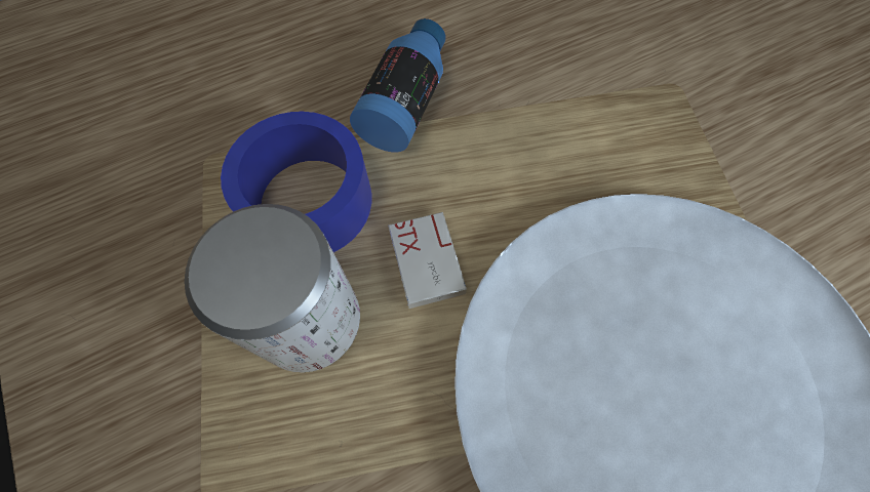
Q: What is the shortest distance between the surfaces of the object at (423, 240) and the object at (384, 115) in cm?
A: 6.1 centimetres
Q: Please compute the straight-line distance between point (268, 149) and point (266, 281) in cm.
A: 16.0 centimetres
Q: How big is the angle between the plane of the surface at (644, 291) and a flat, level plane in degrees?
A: 0°
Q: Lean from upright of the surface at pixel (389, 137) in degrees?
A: 0°
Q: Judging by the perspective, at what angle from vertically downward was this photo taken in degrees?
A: 23°
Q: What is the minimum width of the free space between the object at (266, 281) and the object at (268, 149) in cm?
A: 1.0 centimetres
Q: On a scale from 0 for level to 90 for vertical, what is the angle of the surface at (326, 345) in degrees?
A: 90°
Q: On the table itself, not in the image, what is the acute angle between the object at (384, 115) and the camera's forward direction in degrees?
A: 22°
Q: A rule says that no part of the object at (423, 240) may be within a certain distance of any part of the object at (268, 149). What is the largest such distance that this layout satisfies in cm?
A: 2.0 centimetres
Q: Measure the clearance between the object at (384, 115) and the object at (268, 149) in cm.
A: 1.6 centimetres
